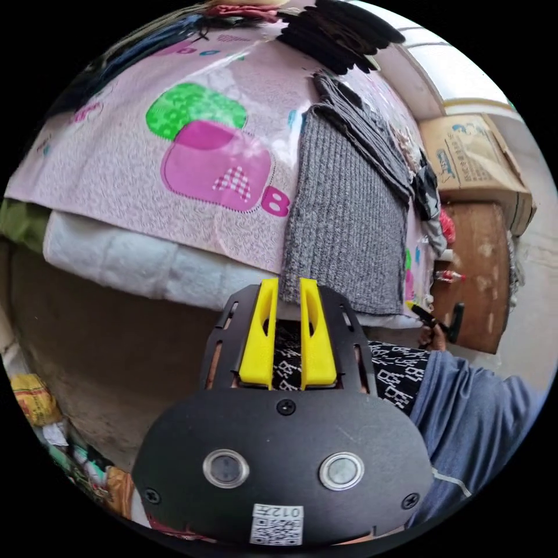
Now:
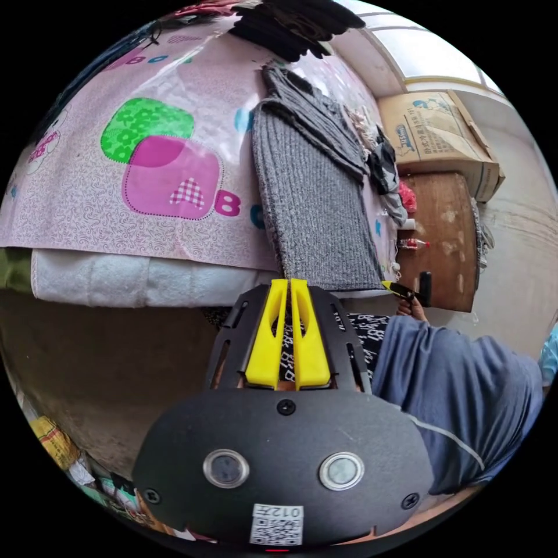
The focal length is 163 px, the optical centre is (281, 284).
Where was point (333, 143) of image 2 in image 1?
[383, 160]
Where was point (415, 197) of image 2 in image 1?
[454, 227]
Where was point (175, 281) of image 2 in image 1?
[203, 277]
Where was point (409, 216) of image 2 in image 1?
[448, 246]
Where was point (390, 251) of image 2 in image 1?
[426, 282]
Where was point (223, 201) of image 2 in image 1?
[271, 199]
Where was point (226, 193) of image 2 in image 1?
[276, 190]
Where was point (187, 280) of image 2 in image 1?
[216, 278]
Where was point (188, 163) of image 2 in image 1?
[237, 152]
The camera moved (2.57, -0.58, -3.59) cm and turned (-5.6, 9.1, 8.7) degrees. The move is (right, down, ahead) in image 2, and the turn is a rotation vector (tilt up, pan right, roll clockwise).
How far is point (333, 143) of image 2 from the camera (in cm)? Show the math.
In image 1: (383, 160)
Lens distortion: too large to triangulate
Estimated depth: about 40.0 cm
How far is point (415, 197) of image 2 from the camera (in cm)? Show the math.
In image 1: (454, 227)
Lens distortion: too large to triangulate
Estimated depth: about 101.7 cm
